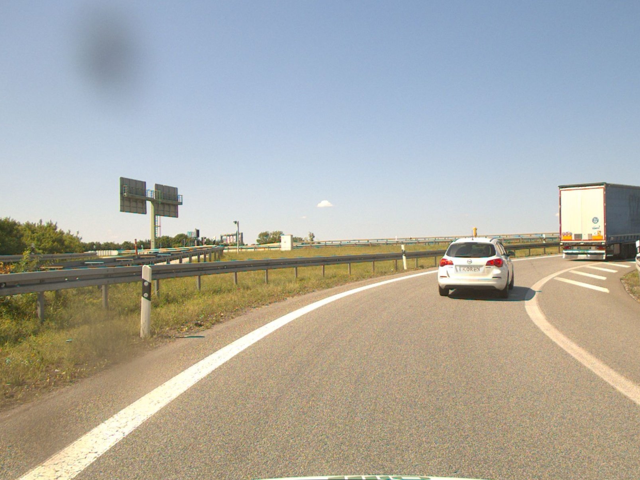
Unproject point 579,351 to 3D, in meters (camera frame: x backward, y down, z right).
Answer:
(-9.14, 1.52, 3.71)

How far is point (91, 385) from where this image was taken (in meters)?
6.76

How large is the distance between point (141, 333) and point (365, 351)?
11.0 feet

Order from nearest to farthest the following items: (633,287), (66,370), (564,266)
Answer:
1. (66,370)
2. (633,287)
3. (564,266)

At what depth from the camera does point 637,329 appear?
11396 millimetres

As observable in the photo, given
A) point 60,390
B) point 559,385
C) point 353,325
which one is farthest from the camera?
point 353,325

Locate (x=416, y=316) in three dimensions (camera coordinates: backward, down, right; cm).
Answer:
(-1293, 146, 194)

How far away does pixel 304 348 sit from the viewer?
29.8 feet

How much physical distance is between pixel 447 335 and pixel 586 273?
1788cm

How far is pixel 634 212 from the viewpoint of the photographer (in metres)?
37.0

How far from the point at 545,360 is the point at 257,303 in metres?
7.56

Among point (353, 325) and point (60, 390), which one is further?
point (353, 325)

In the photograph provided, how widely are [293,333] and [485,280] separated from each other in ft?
21.9

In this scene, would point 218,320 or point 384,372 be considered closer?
point 384,372

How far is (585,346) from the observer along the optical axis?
9601 mm

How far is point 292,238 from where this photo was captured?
245 feet

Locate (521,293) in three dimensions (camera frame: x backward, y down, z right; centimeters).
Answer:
(-1787, 143, 563)

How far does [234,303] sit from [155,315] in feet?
9.29

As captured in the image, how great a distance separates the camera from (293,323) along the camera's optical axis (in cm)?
1160

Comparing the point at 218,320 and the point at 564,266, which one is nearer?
the point at 218,320

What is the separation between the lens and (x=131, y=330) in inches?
378

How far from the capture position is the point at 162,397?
246 inches

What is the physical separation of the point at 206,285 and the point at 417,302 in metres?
5.80
